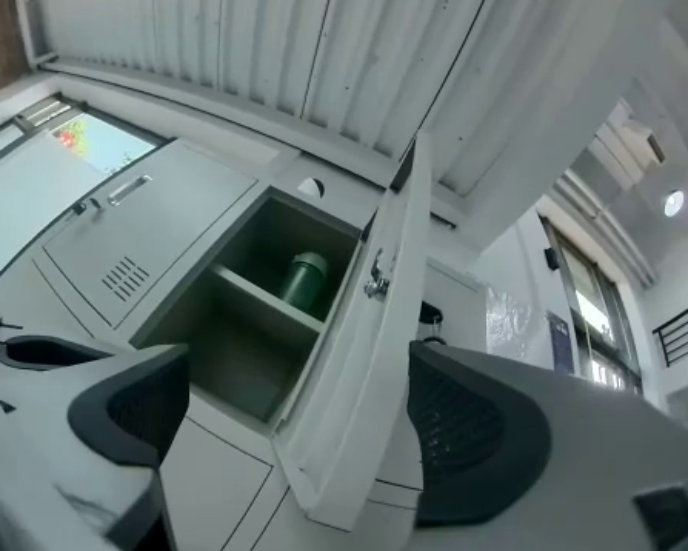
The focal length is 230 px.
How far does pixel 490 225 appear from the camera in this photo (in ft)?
4.234

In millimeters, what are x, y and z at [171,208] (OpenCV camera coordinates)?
(-334, -123, 360)

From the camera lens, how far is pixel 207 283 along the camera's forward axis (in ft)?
1.318

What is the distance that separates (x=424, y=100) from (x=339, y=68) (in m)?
0.510

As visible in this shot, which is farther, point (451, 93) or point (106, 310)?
point (451, 93)

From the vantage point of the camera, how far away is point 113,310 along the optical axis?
248 mm

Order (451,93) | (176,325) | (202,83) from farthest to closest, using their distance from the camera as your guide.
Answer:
1. (202,83)
2. (451,93)
3. (176,325)

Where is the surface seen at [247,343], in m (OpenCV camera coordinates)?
(-0.228, 0.173, 0.530)

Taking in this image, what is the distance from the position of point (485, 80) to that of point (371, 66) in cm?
60.6

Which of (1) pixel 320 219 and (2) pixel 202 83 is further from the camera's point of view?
(2) pixel 202 83

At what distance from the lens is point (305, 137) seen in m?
1.209

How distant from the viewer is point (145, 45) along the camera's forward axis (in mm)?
869

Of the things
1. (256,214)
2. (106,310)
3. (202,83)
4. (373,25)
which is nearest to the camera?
(106,310)

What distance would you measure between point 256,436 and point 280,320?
21.8cm

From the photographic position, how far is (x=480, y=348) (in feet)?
1.536

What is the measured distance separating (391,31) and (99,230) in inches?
56.96

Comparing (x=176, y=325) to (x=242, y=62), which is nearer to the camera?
(x=176, y=325)

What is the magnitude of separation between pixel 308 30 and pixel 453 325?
1512mm

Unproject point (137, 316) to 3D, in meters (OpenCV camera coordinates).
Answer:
(-0.298, 0.075, 0.264)

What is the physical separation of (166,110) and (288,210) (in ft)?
5.375

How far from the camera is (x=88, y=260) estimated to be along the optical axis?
0.252 m

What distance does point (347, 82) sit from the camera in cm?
105.6

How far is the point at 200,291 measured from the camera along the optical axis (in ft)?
1.289
